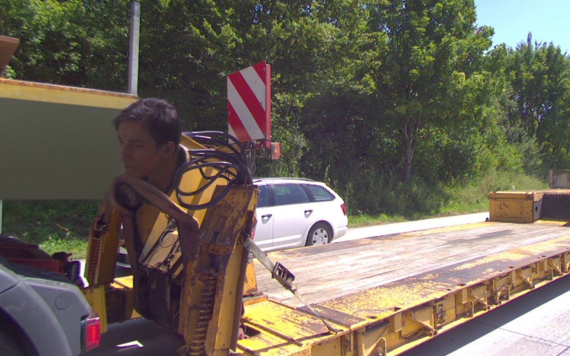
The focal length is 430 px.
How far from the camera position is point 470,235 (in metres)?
6.65

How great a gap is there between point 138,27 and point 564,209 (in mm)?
9504

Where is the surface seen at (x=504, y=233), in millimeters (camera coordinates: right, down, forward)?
(3584, 876, 6761)

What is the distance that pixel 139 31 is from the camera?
246 centimetres

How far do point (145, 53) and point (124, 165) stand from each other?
75cm

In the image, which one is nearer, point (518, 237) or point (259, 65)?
point (259, 65)

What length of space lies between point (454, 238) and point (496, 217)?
156 inches

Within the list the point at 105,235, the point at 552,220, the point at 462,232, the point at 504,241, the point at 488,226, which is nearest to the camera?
the point at 105,235

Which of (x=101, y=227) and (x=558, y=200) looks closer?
(x=101, y=227)

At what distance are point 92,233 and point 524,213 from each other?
335 inches

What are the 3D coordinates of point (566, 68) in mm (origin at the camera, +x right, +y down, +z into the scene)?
(22757, -8557, 32951)

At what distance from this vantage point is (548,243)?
18.5ft

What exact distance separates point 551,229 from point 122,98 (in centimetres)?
767

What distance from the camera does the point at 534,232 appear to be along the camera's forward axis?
22.5ft

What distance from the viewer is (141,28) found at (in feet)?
8.11

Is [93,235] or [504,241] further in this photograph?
[504,241]

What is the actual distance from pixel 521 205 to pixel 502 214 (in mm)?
462

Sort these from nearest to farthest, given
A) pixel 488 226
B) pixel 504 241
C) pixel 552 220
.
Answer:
pixel 504 241
pixel 488 226
pixel 552 220

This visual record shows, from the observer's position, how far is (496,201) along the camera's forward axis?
31.1 ft

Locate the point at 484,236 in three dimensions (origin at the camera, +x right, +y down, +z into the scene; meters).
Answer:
(3.10, 0.87, 6.44)

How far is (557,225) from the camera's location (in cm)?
797

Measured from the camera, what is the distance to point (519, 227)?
7.57 metres

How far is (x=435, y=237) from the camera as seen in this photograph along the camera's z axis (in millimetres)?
6488
